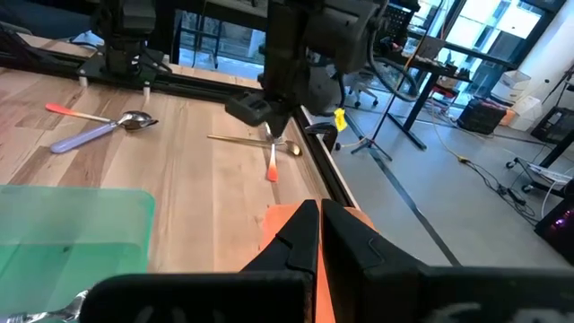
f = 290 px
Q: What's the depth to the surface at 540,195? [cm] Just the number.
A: 287.8
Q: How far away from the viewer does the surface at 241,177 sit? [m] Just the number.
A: 0.452
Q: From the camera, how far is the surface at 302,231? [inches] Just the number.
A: 3.0
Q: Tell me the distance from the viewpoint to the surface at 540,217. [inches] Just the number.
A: 98.1
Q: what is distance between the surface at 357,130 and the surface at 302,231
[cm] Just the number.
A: 297.7
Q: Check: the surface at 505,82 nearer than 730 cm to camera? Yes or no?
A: Yes.
